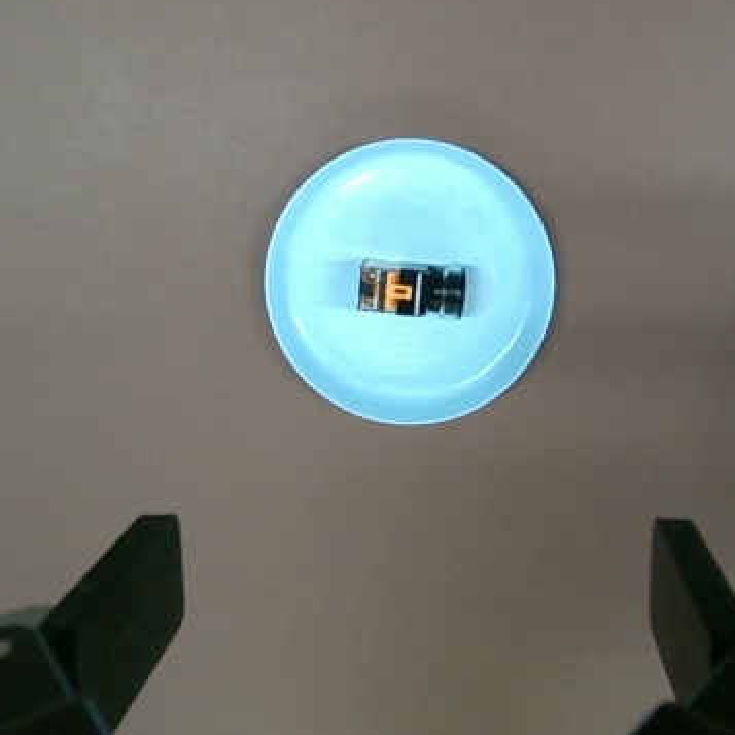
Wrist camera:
how far till the fingertips are even with the blue plate at (408, 198)
Answer:
14.1 inches
Work out how much the end effector should move sideways and vertically to point at the blue plate at (408, 198).
Answer:
1.1 inches left and 2.8 inches up
